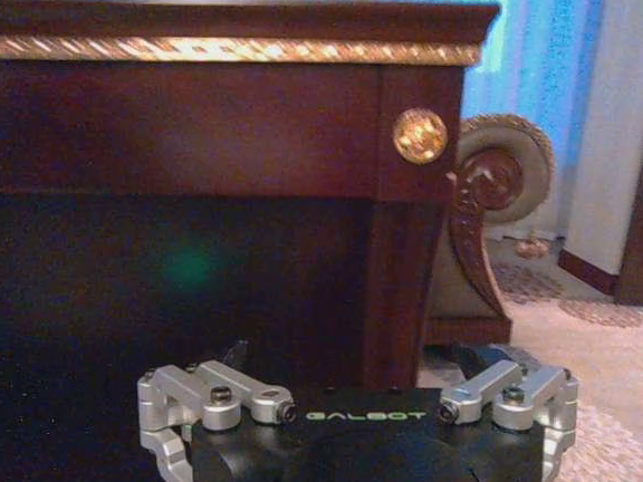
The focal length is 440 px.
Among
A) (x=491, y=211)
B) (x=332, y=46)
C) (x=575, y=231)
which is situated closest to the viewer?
(x=332, y=46)

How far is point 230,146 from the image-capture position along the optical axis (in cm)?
38.5

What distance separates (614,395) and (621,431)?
0.159 metres

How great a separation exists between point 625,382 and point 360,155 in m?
1.263

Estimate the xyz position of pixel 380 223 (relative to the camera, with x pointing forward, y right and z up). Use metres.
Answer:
(0.417, 0.056, 0.017)

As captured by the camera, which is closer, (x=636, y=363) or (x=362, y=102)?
(x=362, y=102)

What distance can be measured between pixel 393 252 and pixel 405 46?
7.34 inches

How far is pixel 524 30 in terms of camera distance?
94.26 inches

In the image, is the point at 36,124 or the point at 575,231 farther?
the point at 575,231

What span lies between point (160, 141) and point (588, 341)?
1539 mm

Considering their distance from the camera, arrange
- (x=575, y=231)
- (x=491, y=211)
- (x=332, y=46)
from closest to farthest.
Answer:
(x=332, y=46)
(x=491, y=211)
(x=575, y=231)

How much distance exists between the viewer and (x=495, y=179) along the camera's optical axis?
110.4 centimetres

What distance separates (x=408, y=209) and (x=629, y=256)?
5.590 feet

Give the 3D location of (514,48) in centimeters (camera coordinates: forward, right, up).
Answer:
(241.9, 107.6, 107.7)

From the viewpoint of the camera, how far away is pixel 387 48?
0.352 metres

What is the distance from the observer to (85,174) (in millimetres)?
395

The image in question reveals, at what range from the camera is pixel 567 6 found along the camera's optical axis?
2353 mm

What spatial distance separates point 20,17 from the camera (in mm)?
351

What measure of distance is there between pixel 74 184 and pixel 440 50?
0.336 m

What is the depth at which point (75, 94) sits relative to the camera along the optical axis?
1.230ft

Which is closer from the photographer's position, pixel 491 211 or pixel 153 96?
pixel 153 96

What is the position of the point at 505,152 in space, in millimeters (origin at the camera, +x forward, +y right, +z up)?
(1097, 466, 225)

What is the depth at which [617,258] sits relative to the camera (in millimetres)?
1753
